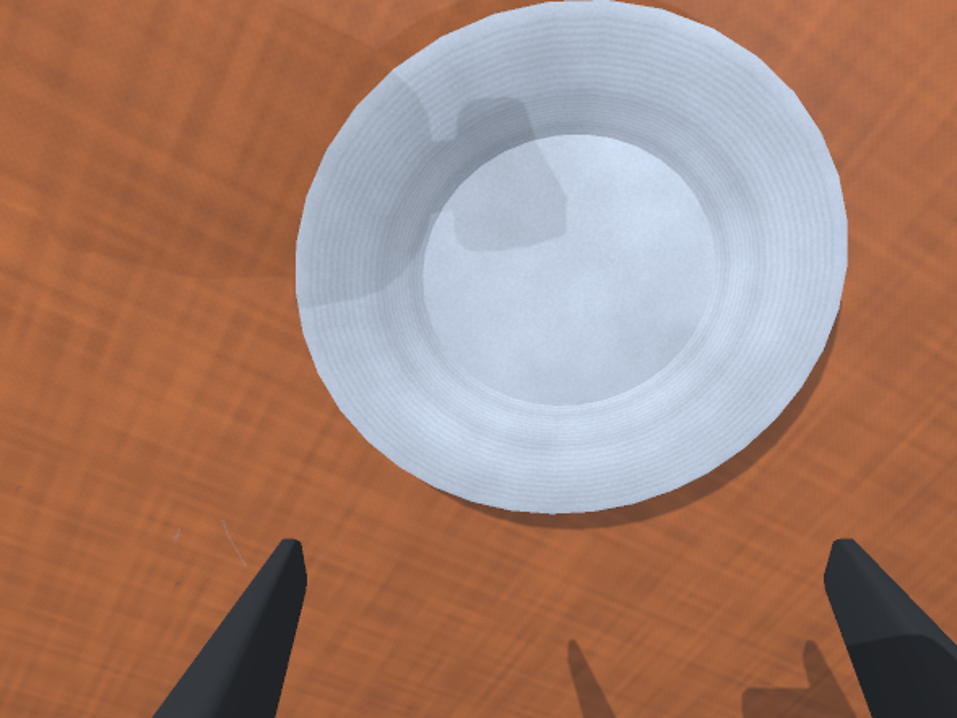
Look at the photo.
Query: By how much should the gripper move forward to bring its tips level with the plate @ (571, 257) (millimeters)? No need to be exact. Spell it out.
Result: One hundred fourteen millimetres.
Query: In this wrist-cam shot, is the surface at (203, 359) on the left or the right side of the fingers?
Result: Left.
Query: From the jaws, how far left or right is the plate @ (571, 257) (millimeters)? No need to be exact. Spell it out.
Result: Eight millimetres to the right.
Query: What planar nudge makes the fingers point straight at the surface at (255, 93) (millimeters)? No need to be exact. Spell it out.
Result: Seventy-four millimetres to the left / forty-eight millimetres up.
Query: What lateral correction lines the TCP up with the surface at (421, 567) (millimeters)? No need to be exact. Spell it out.
Result: Forty-two millimetres to the left.
Query: How far must you still advance to be level with the surface at (255, 93) (millimeters)? No need to be exact. Spell it out.
Result: One hundred fifteen millimetres.
Query: Identify whether the end effector should move up or down in the wrist image to point at the surface at (421, 567).
Result: Down.
